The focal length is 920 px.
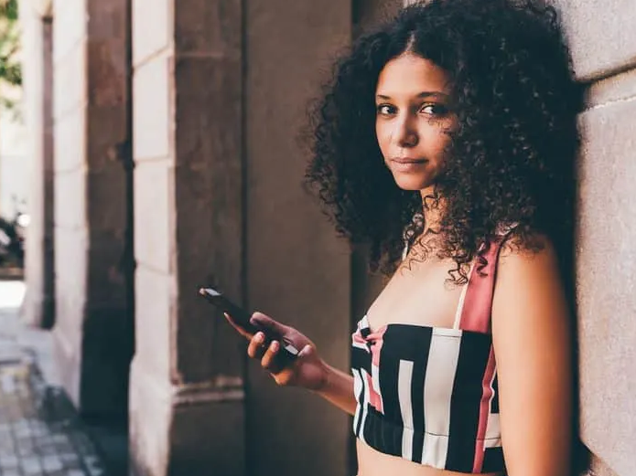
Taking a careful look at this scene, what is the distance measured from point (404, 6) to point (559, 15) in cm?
42

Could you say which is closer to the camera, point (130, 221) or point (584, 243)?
point (584, 243)

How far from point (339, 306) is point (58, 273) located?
5280 mm

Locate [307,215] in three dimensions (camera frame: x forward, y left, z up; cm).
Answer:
(439, 5, 11)

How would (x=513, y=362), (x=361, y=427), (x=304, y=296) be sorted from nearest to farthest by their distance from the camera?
(x=513, y=362) → (x=361, y=427) → (x=304, y=296)

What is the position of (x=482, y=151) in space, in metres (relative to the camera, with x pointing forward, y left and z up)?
(1.39, -0.25, 0.13)

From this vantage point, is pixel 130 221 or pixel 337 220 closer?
pixel 337 220

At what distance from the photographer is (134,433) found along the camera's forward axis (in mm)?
4899

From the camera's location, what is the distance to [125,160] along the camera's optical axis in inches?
279

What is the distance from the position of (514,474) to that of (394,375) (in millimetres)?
278

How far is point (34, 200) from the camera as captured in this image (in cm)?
1160

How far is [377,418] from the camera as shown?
1.63 m

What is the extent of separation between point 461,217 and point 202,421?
300 cm

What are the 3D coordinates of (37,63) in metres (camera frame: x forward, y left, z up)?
(11.11, 3.38, 2.10)

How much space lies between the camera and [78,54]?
7.25 meters

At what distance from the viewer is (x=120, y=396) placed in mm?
7183

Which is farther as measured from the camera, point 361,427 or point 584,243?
point 361,427

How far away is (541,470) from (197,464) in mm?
3101

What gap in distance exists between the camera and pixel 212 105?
4.23 meters

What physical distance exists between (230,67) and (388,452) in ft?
9.63

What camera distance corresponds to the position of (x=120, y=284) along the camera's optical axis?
7.25 metres

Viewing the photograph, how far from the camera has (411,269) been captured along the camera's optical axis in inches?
67.1

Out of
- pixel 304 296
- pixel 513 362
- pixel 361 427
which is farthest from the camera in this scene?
pixel 304 296
